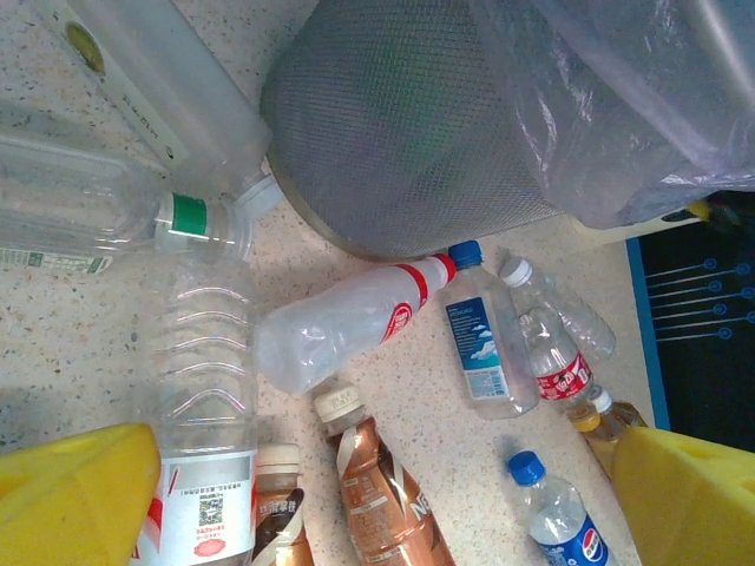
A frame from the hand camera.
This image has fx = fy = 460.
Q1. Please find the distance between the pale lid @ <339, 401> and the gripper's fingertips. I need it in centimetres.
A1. 23.2 cm

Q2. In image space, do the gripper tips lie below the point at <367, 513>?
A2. no

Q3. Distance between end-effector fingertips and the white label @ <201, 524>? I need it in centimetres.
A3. 17.1 cm

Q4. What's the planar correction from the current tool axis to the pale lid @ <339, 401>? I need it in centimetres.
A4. 3.1 cm left; 14.5 cm down

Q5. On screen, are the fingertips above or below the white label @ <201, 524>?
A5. above

